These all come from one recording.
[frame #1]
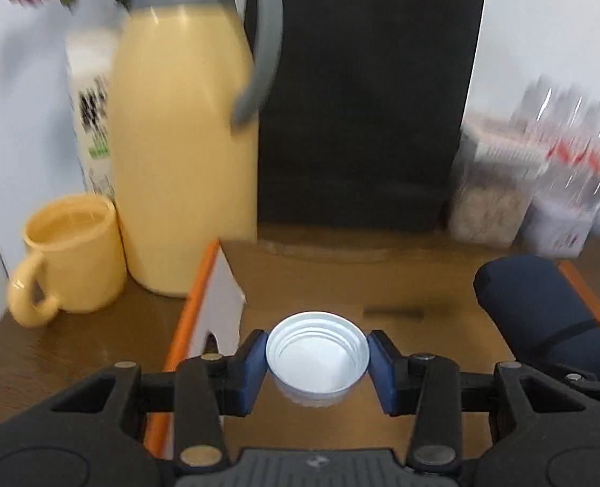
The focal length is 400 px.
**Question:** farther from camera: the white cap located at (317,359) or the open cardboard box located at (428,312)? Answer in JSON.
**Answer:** {"result": "open cardboard box"}

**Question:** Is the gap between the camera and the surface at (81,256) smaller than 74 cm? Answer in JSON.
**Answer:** {"result": true}

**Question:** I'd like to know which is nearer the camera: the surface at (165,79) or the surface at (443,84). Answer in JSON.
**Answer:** {"result": "surface at (165,79)"}

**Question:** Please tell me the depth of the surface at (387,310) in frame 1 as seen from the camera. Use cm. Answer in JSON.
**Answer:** {"result_cm": 36.4}

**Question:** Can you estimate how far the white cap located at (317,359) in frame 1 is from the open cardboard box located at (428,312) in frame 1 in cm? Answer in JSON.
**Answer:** {"result_cm": 25.8}

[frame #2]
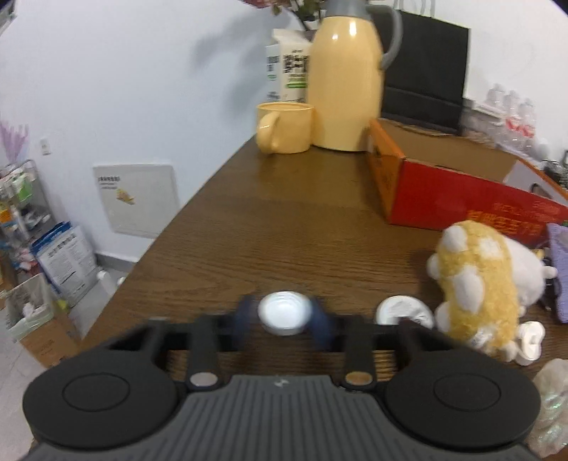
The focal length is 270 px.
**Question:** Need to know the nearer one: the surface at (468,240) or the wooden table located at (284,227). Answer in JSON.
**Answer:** {"result": "surface at (468,240)"}

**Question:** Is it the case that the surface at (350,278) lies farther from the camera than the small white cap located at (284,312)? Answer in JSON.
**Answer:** {"result": true}

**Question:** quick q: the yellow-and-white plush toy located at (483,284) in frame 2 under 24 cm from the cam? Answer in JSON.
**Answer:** {"result": true}

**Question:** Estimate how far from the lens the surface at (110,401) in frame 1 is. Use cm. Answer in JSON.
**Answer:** {"result_cm": 7.7}

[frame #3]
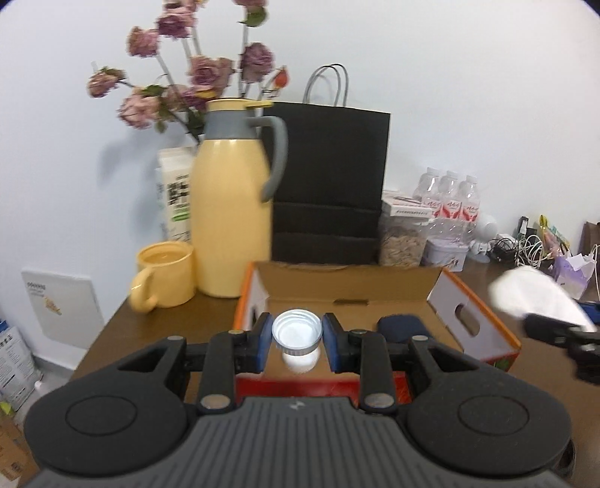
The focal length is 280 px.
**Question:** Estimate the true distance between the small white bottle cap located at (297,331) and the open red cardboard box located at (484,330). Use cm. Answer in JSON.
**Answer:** {"result_cm": 32.1}

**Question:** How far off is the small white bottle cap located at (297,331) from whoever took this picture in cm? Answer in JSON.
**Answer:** {"result_cm": 13.1}

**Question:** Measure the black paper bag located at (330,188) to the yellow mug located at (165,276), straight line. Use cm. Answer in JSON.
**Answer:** {"result_cm": 34.6}

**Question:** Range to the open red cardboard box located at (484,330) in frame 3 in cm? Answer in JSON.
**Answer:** {"result_cm": 31.3}

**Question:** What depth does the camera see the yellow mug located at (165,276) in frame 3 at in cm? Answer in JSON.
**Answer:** {"result_cm": 38.7}

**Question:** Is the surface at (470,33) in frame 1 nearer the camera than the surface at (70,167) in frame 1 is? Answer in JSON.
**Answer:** {"result": true}

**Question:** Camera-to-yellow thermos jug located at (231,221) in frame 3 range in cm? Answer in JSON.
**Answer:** {"result_cm": 40.6}

